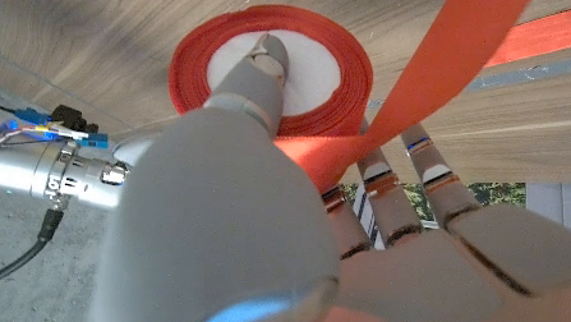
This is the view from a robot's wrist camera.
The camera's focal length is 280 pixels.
[request] The spot at [525, 157]: more than 0.77 m from the lens or not?
[A] Yes
[B] No
[reply] B
[request] Tell me how far into the scene the spot at [133, 82] sits, measured from the camera.
[A] 1.01 m
[B] 0.57 m
[reply] B
[request] I'd like the distance from the camera to the spot at [100, 64].
[A] 0.55 m
[B] 0.95 m
[C] 0.32 m
[reply] A
[request] Along the viewing direction, how far away is the spot at [74, 307]?
[A] 0.44 m
[B] 1.78 m
[C] 0.88 m
[reply] C
[request] So how far is the spot at [133, 82] from the spot at [54, 150]?
[A] 0.28 m
[B] 0.57 m
[reply] A
[request] How far back from the lens is the spot at [44, 194]?
[A] 0.22 m
[B] 0.32 m
[reply] B
[request] Checking: how far is the spot at [54, 150] from my camera right now?
[A] 0.19 m
[B] 0.53 m
[C] 0.12 m
[D] 0.32 m
[reply] D
